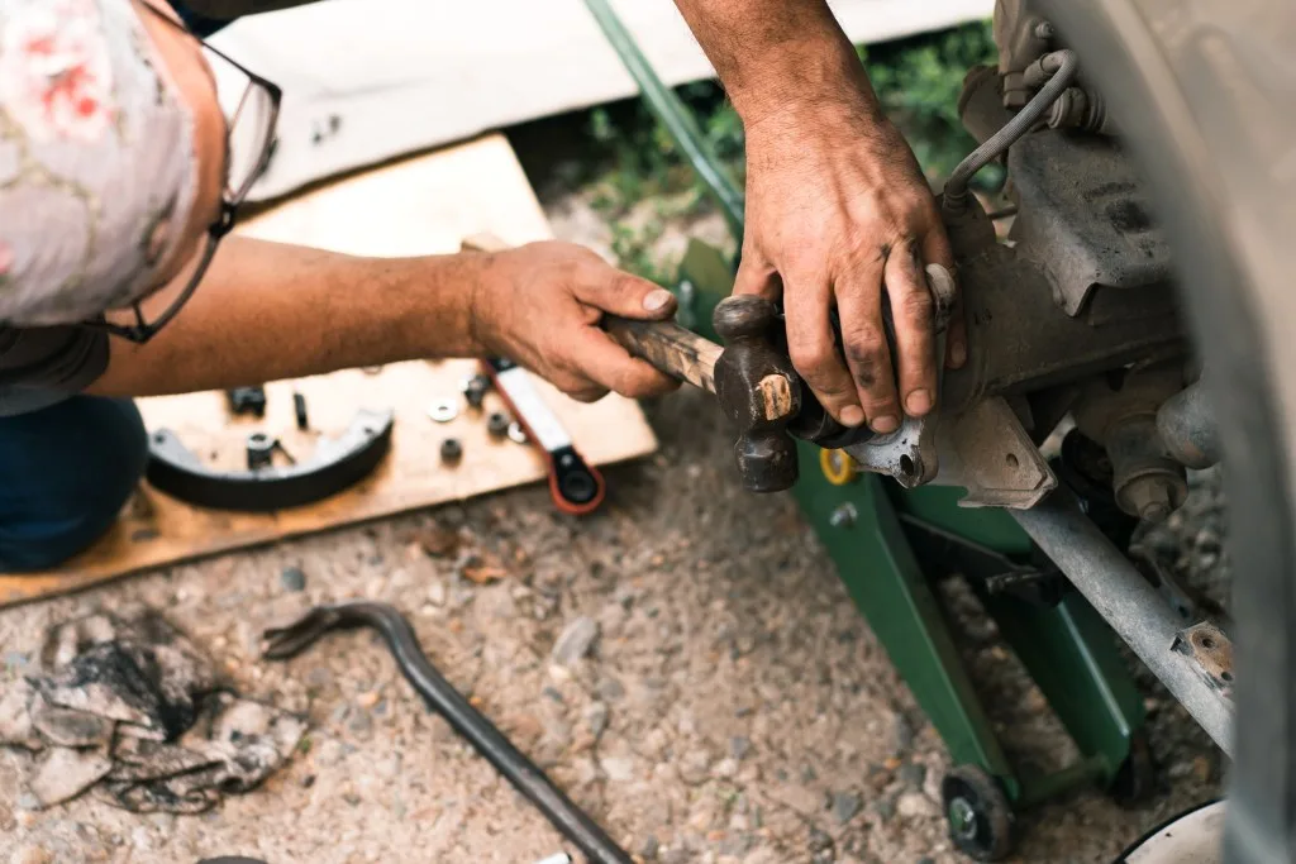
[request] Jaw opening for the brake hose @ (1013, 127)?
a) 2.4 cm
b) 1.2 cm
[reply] b
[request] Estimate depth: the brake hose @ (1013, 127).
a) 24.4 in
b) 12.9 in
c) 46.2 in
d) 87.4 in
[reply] c
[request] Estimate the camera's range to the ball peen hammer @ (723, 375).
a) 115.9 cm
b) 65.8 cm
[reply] a
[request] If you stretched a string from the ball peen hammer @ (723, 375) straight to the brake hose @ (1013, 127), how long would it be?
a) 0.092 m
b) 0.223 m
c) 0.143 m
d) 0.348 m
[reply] b
